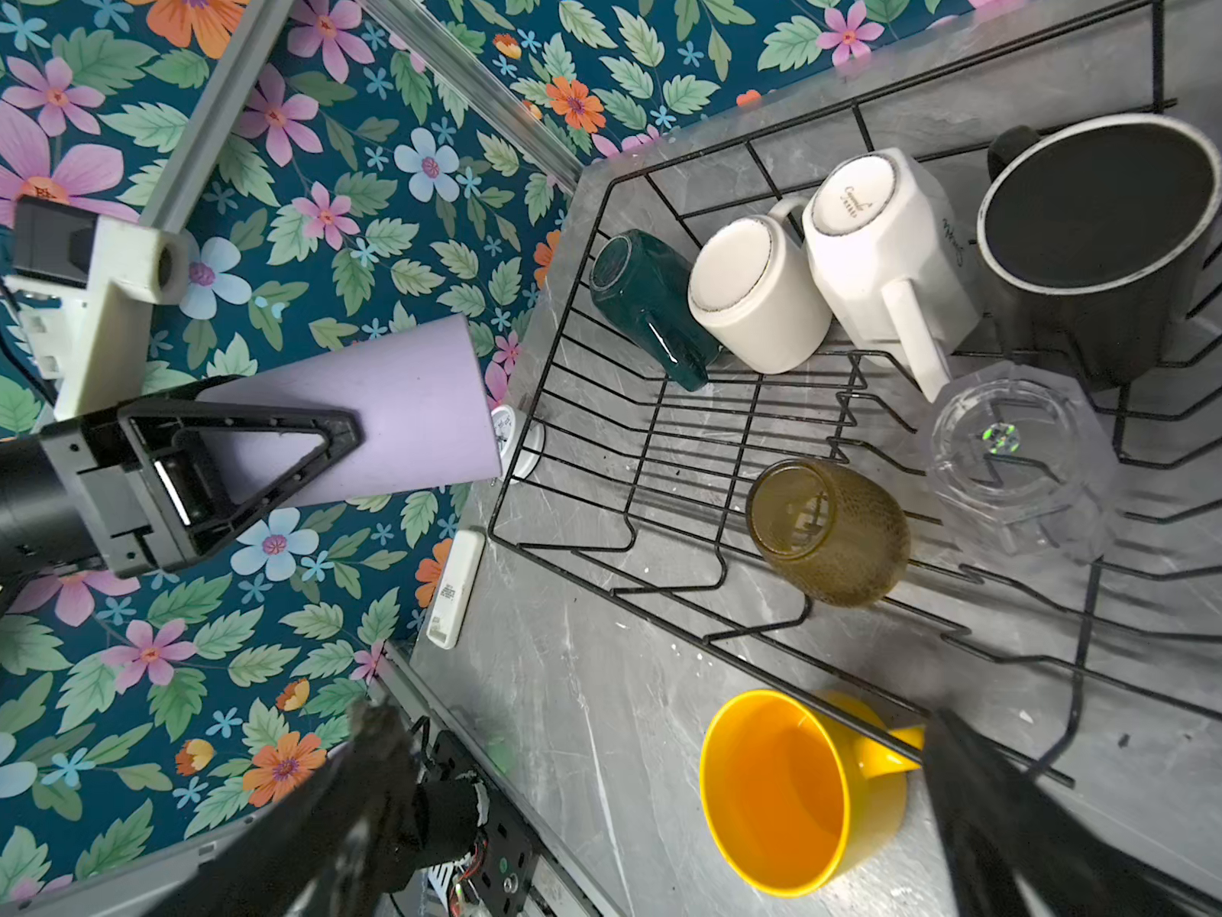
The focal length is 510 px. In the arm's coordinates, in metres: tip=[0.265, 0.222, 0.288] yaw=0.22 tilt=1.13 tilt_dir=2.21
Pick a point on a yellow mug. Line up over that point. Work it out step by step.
Yellow mug: at (775, 789)
Spot straight below the gripper: (989, 737)
Gap right in the image ≈ -0.115 m
Gap up in the image ≈ -0.024 m
Image right, in the arm's axes = (cos(yaw), sin(yaw)) = (cos(0.22), sin(0.22)) = (0.976, 0.218)
Image up, in the arm's axes = (-sin(yaw), cos(yaw)) = (-0.218, 0.976)
Move = gap right × image right + gap up × image up = -0.115 × (0.976, 0.218) + (-0.024) × (-0.218, 0.976) = (-0.107, -0.048) m
Target = tip + move = (0.265, 0.222) + (-0.107, -0.048) = (0.158, 0.174) m
Distance to move = √((-0.107)² + (-0.048)²) = 0.117 m
Lined up already (within 0.02 m)? 0.117 ≥ 0.02, so no
